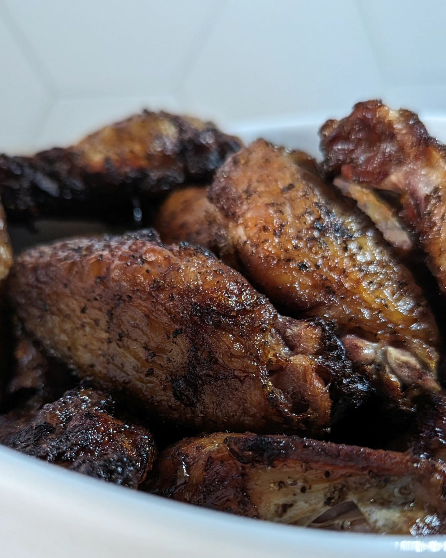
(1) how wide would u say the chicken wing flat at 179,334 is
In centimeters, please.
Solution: About 3.7cm.
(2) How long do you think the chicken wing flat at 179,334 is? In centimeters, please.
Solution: About 8.0cm.
